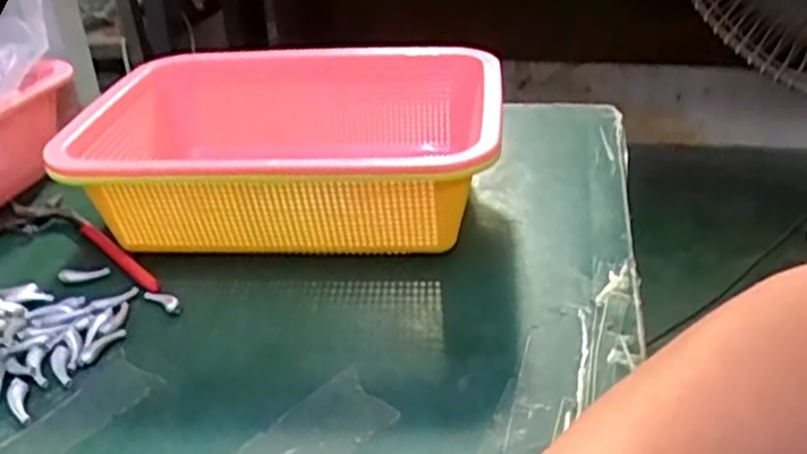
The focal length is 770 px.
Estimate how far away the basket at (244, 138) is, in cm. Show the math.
Opposite edges: (42, 152), (500, 149)
Physical size ≈ 30.9 cm
Size in pixels = √((500 - 42)² + (152 - 149)²) = 458 px
Distance = focal length · physical size / size in pixels = 770 · 30.9 / 458 = 51.9 cm
